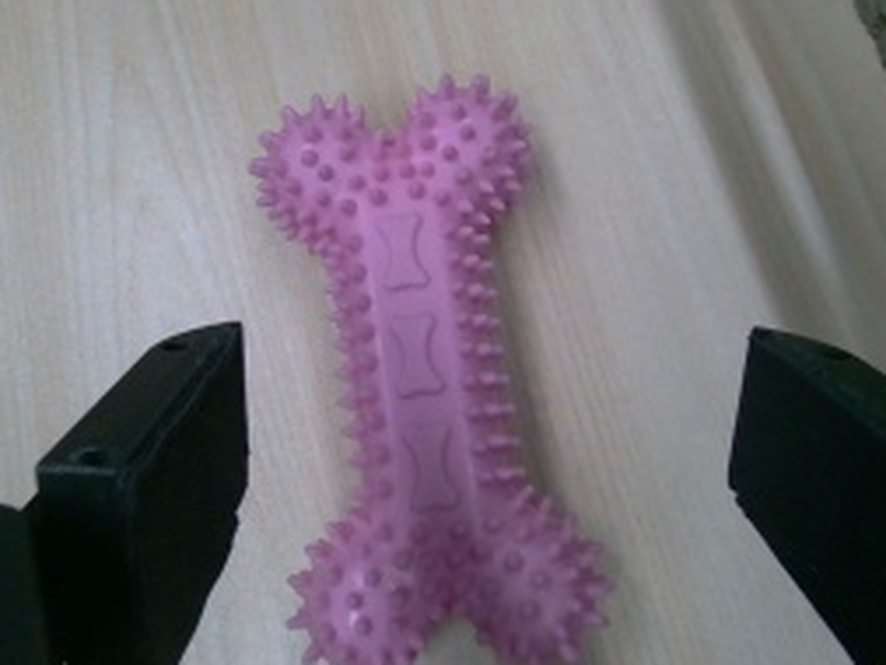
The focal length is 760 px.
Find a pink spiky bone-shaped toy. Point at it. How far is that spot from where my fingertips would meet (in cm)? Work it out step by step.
Where the fingertips would meet: at (475, 359), depth: about 11.2 cm
Pink spiky bone-shaped toy: at (450, 544), depth: about 13.4 cm
Ahead = object depth - fingertip depth = 13.4 - 11.2 = 2.2 cm
Right of the fingertips: about -0.3 cm
Down from the fingertips: about 3.4 cm
Distance = sqrt(ahead^2 + right^2 + down^2) = sqrt(2.2^2 + (-0.3)^2 + 3.4^2) = 4.1 cm
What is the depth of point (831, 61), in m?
0.18
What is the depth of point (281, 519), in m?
0.17
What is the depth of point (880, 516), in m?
0.07
